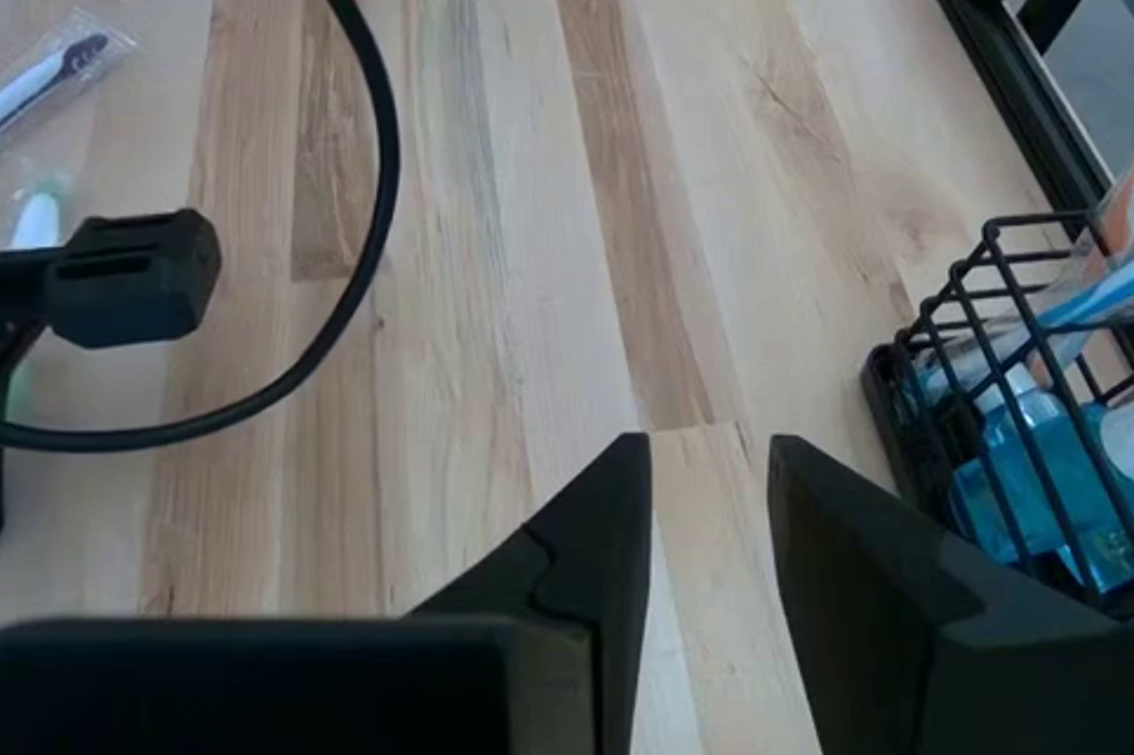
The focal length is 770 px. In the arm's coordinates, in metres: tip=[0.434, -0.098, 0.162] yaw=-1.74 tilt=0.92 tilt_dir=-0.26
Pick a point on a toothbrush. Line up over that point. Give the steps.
Toothbrush: pixel (64, 62)
Spot straight below the gripper: (612, 659)
Error right in the picture ≈ -0.256 m
Error up in the picture ≈ 0.245 m
Picture right, in the arm's axes = (cos(yaw), sin(yaw)) = (cos(-1.74), sin(-1.74)) = (-0.168, -0.986)
Picture up, in the arm's axes = (-sin(yaw), cos(yaw)) = (0.986, -0.168)
Move = error right × picture right + error up × picture up = -0.256 × (-0.168, -0.986) + 0.245 × (0.986, -0.168) = (0.285, 0.211) m
Goal = tip + move = (0.434, -0.098) + (0.285, 0.211) = (0.719, 0.113) m
Length of the move = √(0.285² + 0.211²) = 0.355 m
Lined up before moving (within 0.02 m)? 0.355 ≥ 0.02, so no
